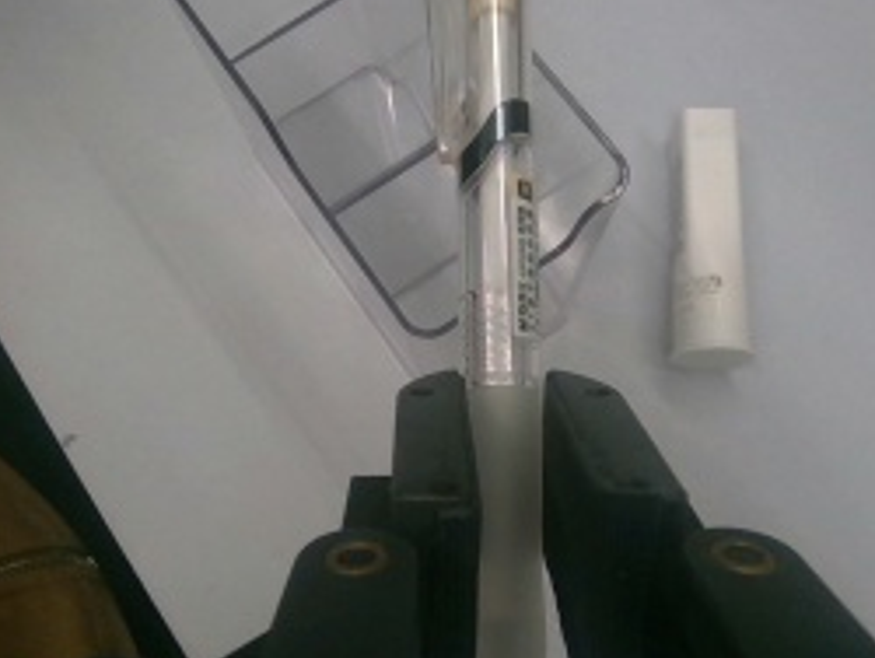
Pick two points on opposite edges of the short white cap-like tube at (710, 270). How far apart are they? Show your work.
True size ≈ 8.9 cm
Opposite edges: (710, 110), (710, 365)
Size in pixels = 365 − 110 = 255 px
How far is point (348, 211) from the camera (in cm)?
27.8
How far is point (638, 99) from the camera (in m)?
0.284
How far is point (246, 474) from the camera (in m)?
0.259
